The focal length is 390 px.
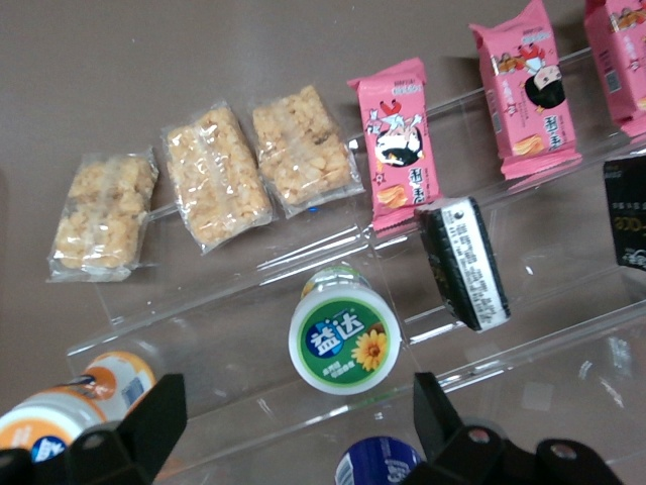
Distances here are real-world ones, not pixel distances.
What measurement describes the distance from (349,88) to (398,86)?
0.252ft

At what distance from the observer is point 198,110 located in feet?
1.149

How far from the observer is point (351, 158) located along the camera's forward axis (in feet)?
1.004

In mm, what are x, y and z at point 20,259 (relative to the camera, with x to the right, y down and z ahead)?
(-288, 15, 362)

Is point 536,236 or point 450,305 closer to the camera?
point 450,305

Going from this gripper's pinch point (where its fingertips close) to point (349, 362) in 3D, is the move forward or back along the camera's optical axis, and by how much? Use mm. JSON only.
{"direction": "forward", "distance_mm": 38}

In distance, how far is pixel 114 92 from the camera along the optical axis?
352 millimetres

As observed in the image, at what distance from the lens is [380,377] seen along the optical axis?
0.635 feet

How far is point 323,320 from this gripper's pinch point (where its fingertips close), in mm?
40

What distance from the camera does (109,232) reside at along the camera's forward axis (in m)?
0.305

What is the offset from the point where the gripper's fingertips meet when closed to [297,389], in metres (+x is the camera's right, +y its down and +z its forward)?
(-0.019, 0.084, 0.209)

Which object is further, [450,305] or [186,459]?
[186,459]

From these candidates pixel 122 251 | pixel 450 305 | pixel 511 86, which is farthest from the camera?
pixel 122 251

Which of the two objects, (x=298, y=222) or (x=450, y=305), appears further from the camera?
(x=298, y=222)

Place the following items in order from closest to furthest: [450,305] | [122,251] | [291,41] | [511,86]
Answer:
[450,305]
[511,86]
[122,251]
[291,41]

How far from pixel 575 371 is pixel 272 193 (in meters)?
0.324

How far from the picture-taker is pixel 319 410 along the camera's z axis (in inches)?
14.37

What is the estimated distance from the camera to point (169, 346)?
14.34 inches

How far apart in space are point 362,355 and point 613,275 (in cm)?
29.8

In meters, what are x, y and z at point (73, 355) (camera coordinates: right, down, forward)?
(-0.242, 0.107, 0.367)

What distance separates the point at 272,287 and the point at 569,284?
276 mm

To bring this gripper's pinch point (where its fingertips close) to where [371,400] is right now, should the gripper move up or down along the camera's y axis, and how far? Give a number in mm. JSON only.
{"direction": "down", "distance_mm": 95}

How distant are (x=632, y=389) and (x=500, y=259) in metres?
0.176

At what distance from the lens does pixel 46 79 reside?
352mm

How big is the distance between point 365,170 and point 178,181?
16.1 centimetres

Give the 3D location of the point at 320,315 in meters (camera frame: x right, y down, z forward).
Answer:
(-0.003, 0.036, 0.191)

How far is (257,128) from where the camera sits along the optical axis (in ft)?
1.065
